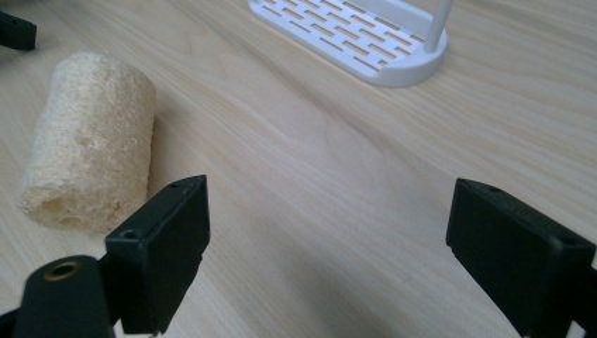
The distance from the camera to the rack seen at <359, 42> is 9 inches.
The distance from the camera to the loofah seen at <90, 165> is 5 inches.
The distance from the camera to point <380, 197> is 6 inches.
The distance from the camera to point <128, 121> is 6 inches.
